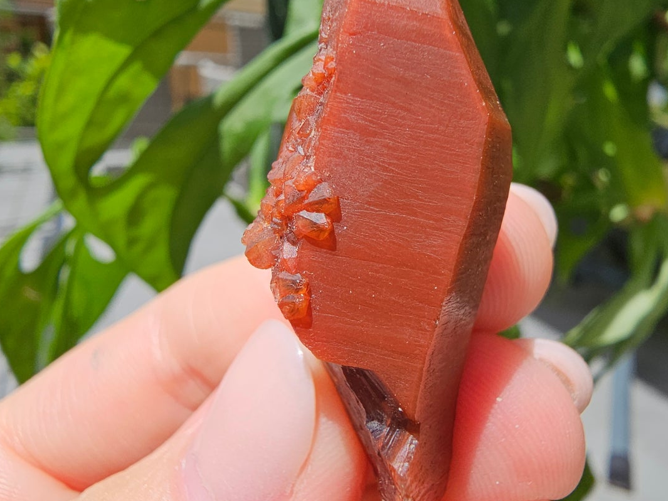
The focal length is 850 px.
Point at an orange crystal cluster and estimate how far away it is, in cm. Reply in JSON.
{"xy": [296, 199], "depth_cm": 7.0}
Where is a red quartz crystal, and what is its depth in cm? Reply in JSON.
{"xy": [392, 214], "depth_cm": 7.0}
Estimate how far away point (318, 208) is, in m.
0.07
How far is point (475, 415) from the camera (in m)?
0.09
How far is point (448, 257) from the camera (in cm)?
7.0
